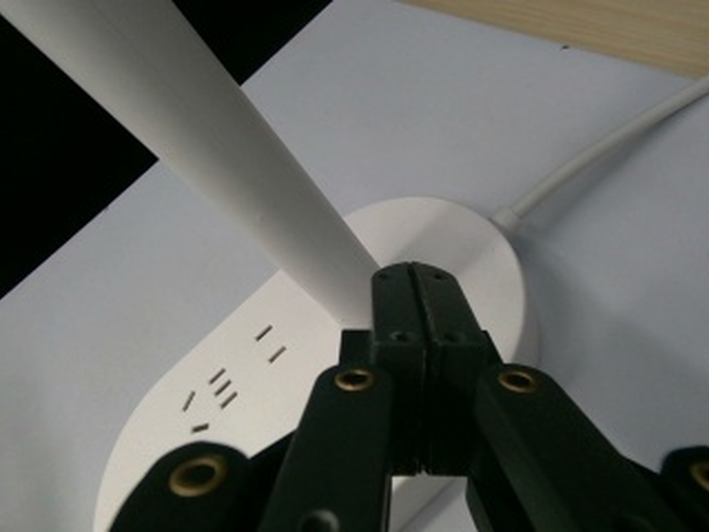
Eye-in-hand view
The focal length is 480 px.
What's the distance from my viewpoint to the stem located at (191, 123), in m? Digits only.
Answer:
0.091
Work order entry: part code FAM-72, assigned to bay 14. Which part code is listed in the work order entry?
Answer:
The part code listed is FAM-72.
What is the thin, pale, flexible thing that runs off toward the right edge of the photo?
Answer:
It is a white cable.
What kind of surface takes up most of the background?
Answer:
A plain, pale grey-white surface
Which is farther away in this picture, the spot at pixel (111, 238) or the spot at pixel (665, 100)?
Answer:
spot at pixel (111, 238)
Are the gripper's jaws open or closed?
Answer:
Closed
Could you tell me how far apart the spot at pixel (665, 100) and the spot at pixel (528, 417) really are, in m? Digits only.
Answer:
0.189
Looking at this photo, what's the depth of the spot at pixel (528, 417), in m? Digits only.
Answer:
0.060
